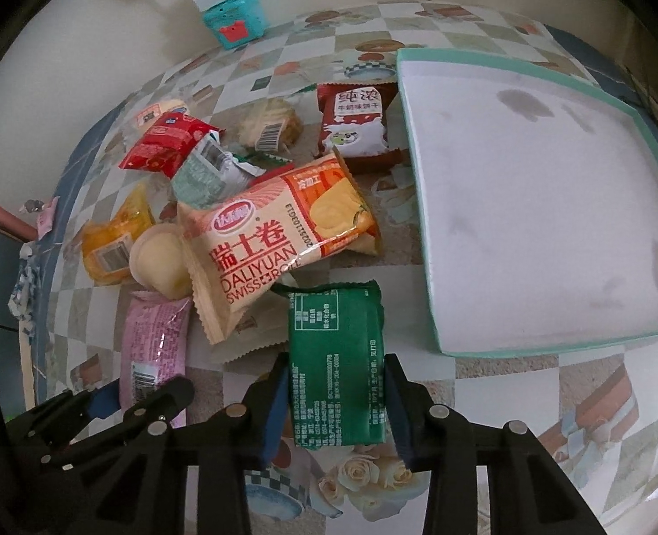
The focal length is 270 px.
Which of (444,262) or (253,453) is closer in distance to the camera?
(253,453)

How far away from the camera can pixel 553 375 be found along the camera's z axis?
10.1cm

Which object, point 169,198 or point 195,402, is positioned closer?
point 195,402

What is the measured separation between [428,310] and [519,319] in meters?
0.052

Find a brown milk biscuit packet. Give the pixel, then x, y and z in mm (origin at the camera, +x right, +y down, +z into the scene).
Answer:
[356,119], at (17, -93, 151)

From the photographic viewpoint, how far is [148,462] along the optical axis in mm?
45

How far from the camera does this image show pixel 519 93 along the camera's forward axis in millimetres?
159

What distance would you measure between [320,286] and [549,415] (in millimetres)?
144

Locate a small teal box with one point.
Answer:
[232,13]

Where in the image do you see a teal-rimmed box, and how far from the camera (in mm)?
(527, 198), 133 mm

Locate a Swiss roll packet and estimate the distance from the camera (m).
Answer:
(276,229), 0.111 m

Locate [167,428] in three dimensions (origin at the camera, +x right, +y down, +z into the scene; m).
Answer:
(-0.050, 0.048, 0.061)

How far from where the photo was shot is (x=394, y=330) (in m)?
0.133

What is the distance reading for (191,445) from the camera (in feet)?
0.194

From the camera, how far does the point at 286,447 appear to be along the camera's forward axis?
12.3 centimetres

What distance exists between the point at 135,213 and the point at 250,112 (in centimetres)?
11.8

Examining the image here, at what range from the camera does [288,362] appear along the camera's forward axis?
0.105m

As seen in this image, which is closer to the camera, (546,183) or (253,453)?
(253,453)

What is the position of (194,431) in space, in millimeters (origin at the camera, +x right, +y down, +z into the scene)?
(-43, 50, 65)

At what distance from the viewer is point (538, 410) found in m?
0.097

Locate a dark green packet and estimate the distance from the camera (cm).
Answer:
(333, 353), 10.5 cm

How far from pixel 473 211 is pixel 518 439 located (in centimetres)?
12.3
